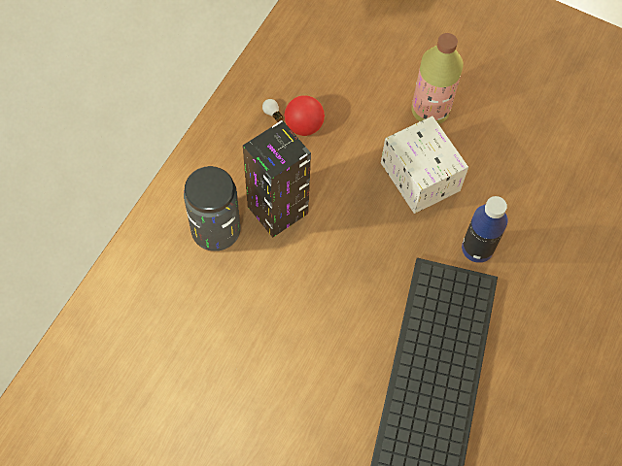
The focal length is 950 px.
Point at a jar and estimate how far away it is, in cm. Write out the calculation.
Position in the image: (212, 208)
Edge pixels: (187, 211), (237, 205)
Size in the image = sqrt((237 - 187)^2 + (211 - 205)^2) = 50 px
Real size: about 7.4 cm
Depth = focal length * real size / size in the image = 950 * 7.4 / 50 = 140.6 cm
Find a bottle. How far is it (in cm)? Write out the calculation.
Position in the image: (485, 230)
Edge pixels: (471, 222), (500, 236)
Size in the image = sqrt((500 - 471)^2 + (236 - 222)^2) = 32 px
Real size: about 4.9 cm
Depth = focal length * real size / size in the image = 950 * 4.9 / 32 = 145.5 cm
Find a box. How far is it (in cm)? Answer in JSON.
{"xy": [277, 178], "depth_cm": 135.3}
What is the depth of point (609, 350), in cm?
145.1
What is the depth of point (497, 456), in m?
1.38
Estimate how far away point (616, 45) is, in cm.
169.8
